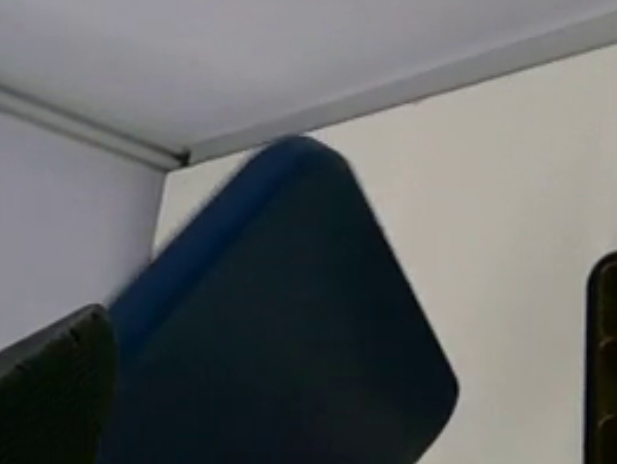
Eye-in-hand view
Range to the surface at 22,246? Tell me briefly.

Maybe 94.1 cm.

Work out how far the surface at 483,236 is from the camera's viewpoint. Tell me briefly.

Roughly 65.3 cm.

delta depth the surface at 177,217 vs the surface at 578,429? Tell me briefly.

by 43.5 cm

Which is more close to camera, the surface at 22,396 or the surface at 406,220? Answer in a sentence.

That would be the surface at 22,396.

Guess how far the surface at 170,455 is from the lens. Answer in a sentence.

I'd say 24.0 cm.

